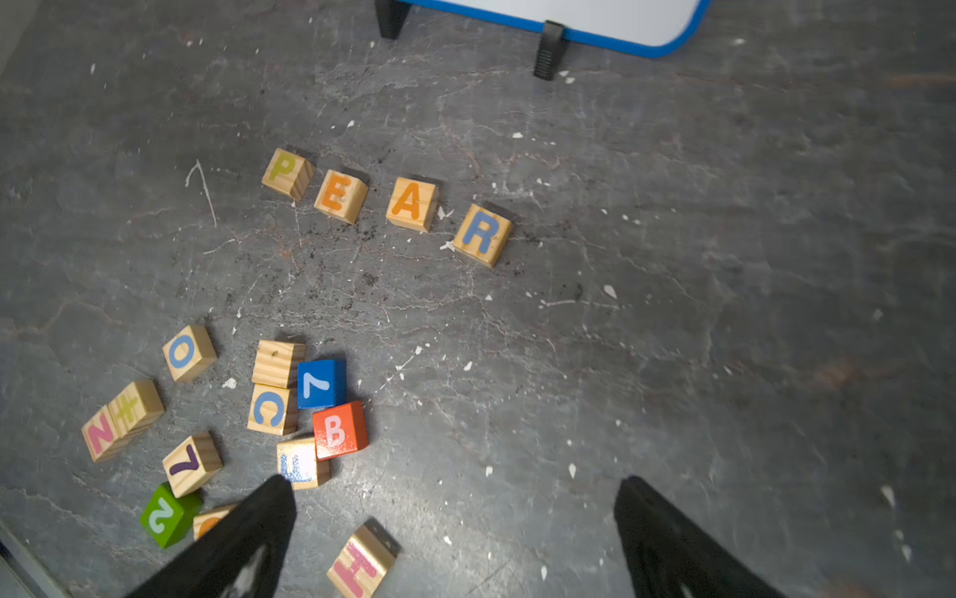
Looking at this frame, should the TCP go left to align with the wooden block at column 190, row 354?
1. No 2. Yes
2.
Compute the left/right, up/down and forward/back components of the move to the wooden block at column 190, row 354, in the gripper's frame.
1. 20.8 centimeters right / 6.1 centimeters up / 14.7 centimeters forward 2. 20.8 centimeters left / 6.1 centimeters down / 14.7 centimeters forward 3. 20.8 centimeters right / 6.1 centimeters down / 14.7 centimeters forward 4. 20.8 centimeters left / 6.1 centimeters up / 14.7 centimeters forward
2.
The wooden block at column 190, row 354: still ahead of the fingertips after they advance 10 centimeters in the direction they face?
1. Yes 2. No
1.
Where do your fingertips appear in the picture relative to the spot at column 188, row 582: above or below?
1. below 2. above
2.
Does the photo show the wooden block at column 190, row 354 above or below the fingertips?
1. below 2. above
2.
